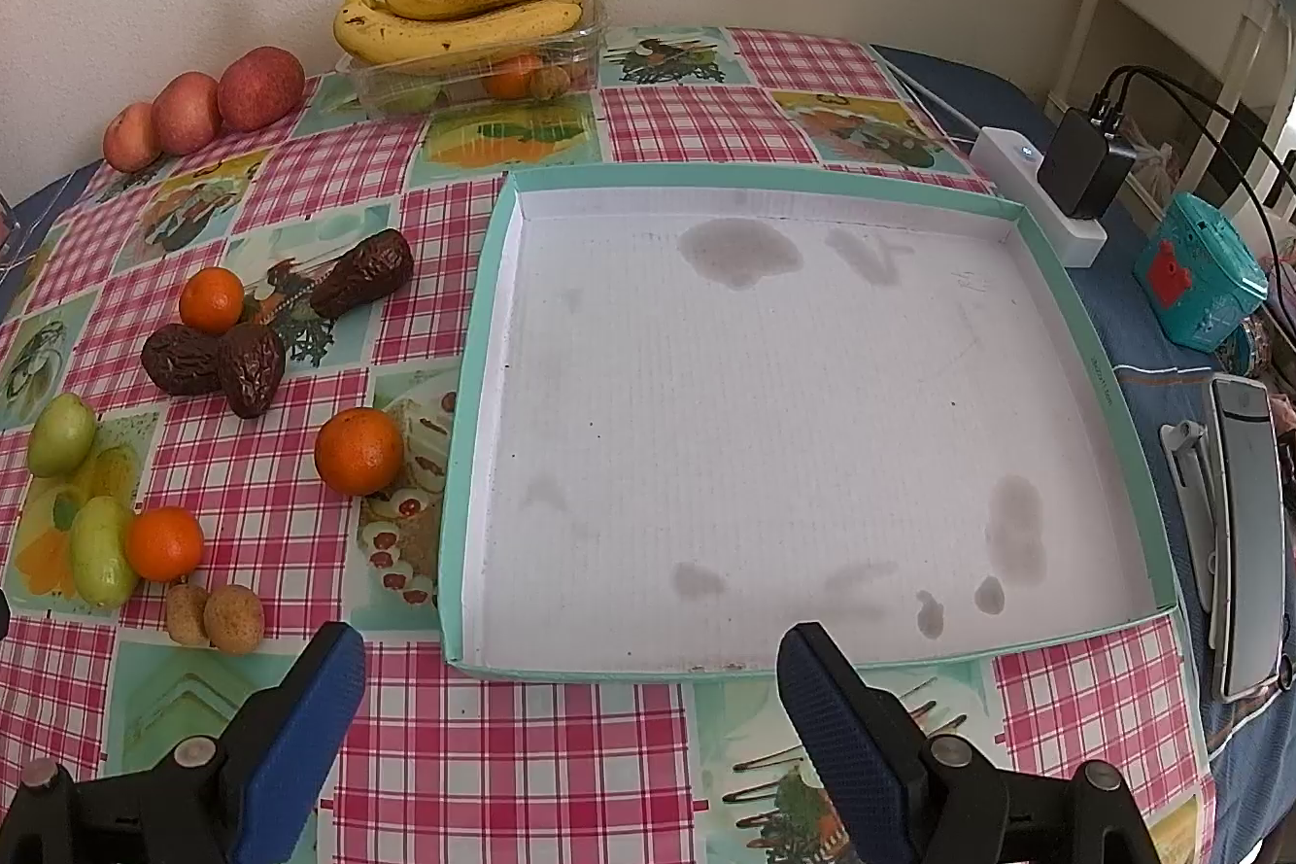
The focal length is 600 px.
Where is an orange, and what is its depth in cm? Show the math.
Position in the image: (357, 453)
Endpoints: (358, 407), (358, 495)
Span in pixels = 495 - 407 = 88 px
True span ~ 3.3 cm
Depth = focal length * true span / span in pixels = 600 * 3.3 / 88 = 22.5 cm
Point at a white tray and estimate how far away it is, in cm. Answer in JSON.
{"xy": [751, 409], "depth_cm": 22.8}
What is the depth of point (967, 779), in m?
0.059
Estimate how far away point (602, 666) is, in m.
0.191
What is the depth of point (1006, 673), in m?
0.172
